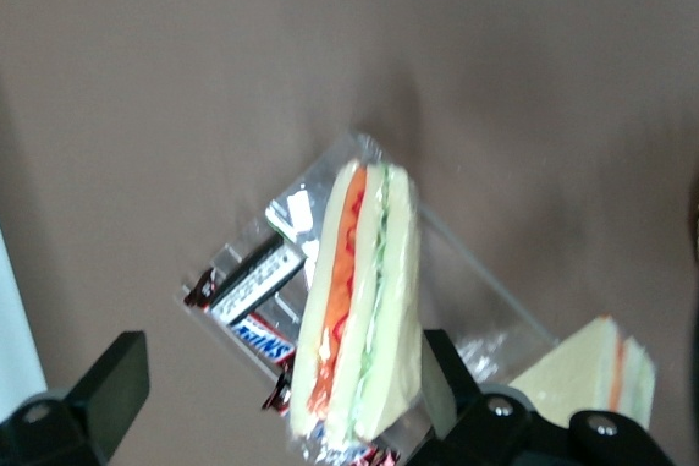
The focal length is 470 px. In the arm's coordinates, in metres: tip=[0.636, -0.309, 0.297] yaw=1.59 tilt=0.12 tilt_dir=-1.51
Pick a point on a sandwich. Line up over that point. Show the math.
Sandwich: pixel (357, 362)
Where the gripper would land: (326, 239)
Error right in the image ≈ 0.019 m
Error up in the image ≈ -0.049 m
Image right, in the arm's axes = (cos(yaw), sin(yaw)) = (cos(1.59), sin(1.59)) = (-0.019, 1.000)
Image up, in the arm's axes = (-sin(yaw), cos(yaw)) = (-1.000, -0.019)
Move = error right × image right + error up × image up = 0.019 × (-0.019, 1.000) + (-0.049) × (-1.000, -0.019) = (0.049, 0.020) m
New position = tip + move = (0.636, -0.309) + (0.049, 0.020) = (0.685, -0.289) m
Length of the move = √(0.049² + 0.020²) = 0.053 m
Already lined up (within 0.02 m)? 0.053 ≥ 0.02, so no
